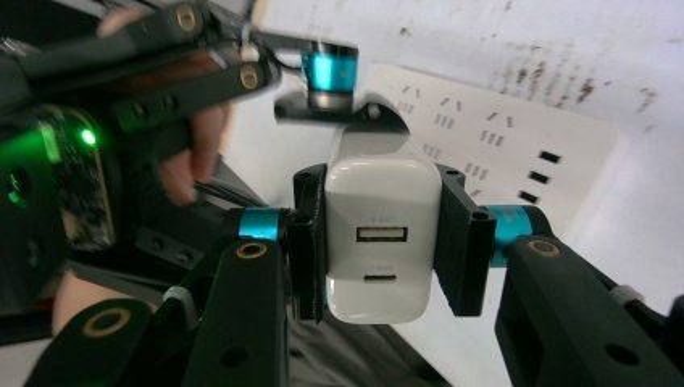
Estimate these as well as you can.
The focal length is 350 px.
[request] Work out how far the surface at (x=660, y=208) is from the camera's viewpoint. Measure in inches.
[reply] 7.7
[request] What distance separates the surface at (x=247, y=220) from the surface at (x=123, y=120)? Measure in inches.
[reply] 2.4
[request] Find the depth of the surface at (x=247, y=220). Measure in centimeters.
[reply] 9.1
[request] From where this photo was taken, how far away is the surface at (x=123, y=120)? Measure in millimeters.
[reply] 115
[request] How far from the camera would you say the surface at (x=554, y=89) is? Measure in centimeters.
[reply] 24.2
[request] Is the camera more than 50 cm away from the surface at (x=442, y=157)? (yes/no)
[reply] No.
